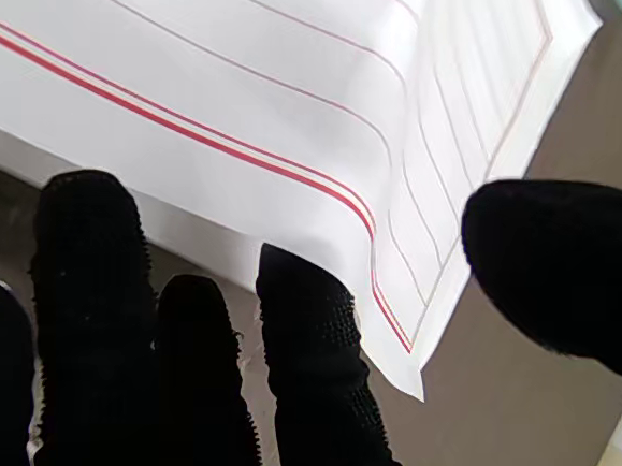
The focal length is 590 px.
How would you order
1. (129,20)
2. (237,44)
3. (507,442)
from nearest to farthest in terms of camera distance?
(129,20)
(237,44)
(507,442)

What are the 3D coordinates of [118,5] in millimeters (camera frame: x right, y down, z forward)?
(-46, -54, 136)

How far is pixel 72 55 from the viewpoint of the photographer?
0.13 m

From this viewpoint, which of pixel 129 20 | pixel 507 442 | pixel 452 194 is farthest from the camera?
pixel 507 442

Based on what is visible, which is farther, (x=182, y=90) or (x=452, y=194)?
(x=452, y=194)

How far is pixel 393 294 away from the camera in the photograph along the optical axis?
24.0 cm

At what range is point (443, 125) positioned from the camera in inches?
9.16

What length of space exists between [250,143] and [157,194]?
0.03 m

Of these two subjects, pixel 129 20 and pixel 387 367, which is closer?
pixel 129 20

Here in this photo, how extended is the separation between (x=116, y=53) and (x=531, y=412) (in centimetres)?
31.8

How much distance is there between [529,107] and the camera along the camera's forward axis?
27.0 cm

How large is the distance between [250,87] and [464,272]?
0.478 feet

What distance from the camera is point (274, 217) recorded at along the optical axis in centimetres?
17.7

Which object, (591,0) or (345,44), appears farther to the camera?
(591,0)

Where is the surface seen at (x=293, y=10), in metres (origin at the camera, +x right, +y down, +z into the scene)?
(-0.006, -0.063, 0.171)

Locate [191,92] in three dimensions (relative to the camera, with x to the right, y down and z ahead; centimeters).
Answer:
(-3.2, -3.7, 15.5)

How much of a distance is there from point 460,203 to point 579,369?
7.80 inches

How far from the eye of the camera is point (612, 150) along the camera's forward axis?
0.34 m

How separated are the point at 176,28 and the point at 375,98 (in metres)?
0.07

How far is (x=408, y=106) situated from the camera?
8.36 inches

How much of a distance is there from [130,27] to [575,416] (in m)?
0.38

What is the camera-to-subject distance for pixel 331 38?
7.14 inches

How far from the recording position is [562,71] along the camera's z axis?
28.2 centimetres
